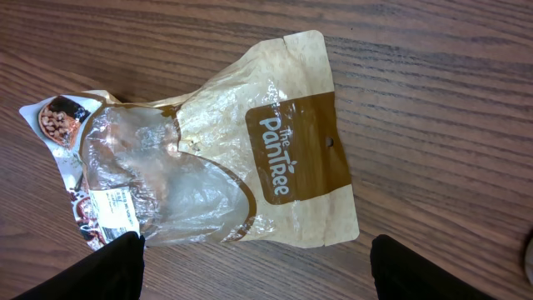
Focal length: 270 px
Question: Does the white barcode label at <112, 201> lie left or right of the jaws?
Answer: I'd say left.

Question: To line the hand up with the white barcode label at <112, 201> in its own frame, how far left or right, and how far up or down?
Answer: It's 0.115 meters left and 0.049 meters down in the gripper's frame.

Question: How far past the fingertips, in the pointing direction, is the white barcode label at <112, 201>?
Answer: 0.095 meters from the fingertips.

